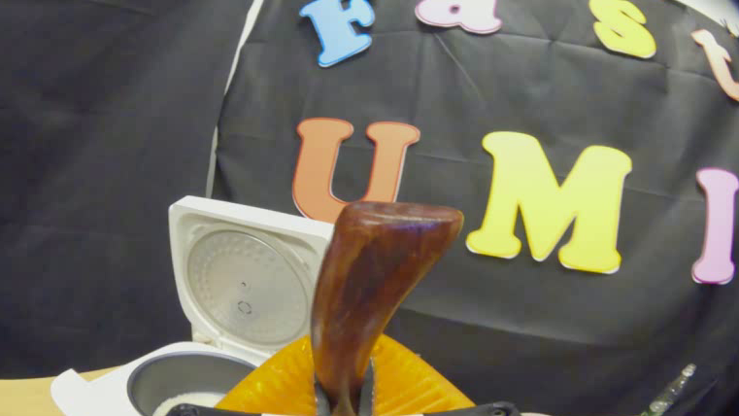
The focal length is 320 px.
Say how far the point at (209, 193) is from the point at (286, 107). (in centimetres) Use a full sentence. The point at (286, 107) lies at a distance from the point at (209, 193) of about 35 centimetres.
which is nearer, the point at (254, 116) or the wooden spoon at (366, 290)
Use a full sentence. Out of the point at (254, 116) and the wooden spoon at (366, 290), closest to the camera is the wooden spoon at (366, 290).
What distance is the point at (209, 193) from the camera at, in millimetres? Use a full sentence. The range from the camera to the point at (209, 193) is 793 millimetres.
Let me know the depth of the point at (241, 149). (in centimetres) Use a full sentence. The camera is separated from the point at (241, 149) by 78 centimetres.
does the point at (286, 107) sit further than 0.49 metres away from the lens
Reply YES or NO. YES
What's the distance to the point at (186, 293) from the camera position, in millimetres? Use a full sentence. In camera coordinates, the point at (186, 293) has a depth of 346 millimetres.
